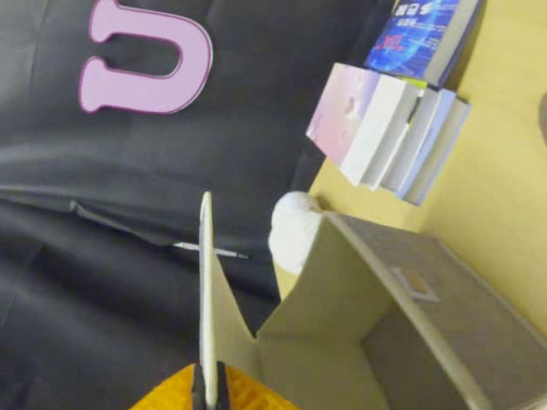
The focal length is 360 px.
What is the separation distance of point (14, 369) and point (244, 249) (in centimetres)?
71.4

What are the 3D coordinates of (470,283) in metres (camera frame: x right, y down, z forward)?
(0.188, 0.077, 0.291)

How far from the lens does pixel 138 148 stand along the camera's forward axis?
2.697 feet

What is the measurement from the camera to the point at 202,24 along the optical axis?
0.676 metres

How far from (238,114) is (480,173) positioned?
1.939 ft

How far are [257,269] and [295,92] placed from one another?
1.771 ft

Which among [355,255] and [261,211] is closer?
[355,255]

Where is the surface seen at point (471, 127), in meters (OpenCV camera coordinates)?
(0.252, -0.113, 0.390)

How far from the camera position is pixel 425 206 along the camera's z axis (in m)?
0.448

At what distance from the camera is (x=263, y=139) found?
866 millimetres

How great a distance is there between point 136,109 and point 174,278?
47.7 centimetres

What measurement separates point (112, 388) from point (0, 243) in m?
0.488

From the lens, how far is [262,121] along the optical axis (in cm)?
83.9

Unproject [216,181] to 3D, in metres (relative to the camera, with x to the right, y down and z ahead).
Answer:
(-0.144, -0.072, 0.911)

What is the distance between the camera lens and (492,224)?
0.331 m

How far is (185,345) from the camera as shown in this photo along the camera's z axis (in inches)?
26.45

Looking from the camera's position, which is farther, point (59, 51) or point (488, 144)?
point (59, 51)

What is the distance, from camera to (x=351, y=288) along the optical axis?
0.391 m

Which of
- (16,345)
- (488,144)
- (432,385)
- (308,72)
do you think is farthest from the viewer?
(308,72)

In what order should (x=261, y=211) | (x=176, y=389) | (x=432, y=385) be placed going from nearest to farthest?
(x=176, y=389) → (x=432, y=385) → (x=261, y=211)

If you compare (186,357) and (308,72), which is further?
(308,72)

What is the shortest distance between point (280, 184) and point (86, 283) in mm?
562

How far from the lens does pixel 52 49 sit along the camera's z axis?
2.063 feet
